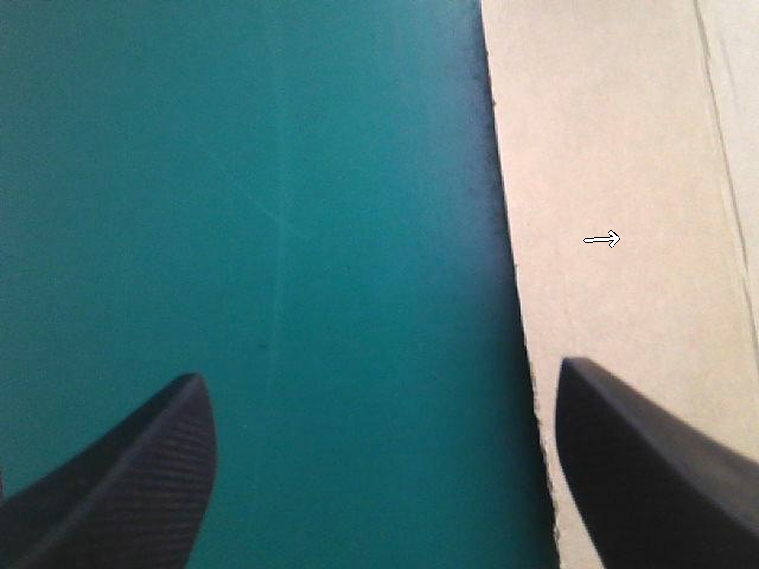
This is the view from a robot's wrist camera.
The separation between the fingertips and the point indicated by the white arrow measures 18.6 cm.
